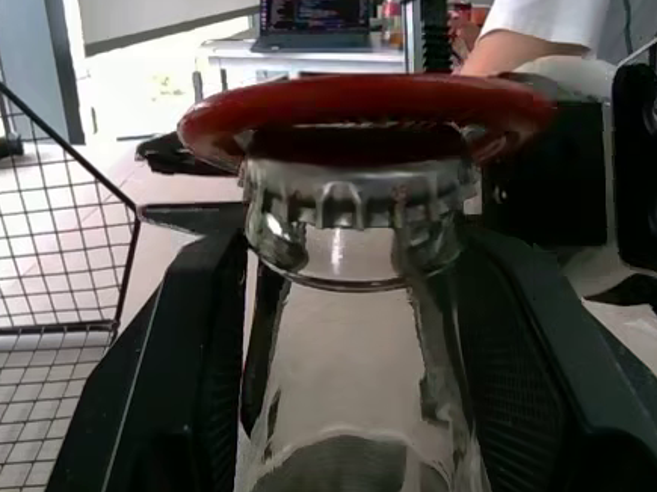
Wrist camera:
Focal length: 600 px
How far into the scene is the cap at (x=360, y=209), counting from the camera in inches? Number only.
2.9
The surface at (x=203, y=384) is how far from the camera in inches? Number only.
2.6
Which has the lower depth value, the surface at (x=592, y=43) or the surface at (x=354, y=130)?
surface at (x=354, y=130)
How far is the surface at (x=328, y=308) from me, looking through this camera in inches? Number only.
3.3
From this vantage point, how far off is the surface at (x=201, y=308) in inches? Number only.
3.1
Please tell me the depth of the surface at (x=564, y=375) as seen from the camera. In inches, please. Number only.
2.7
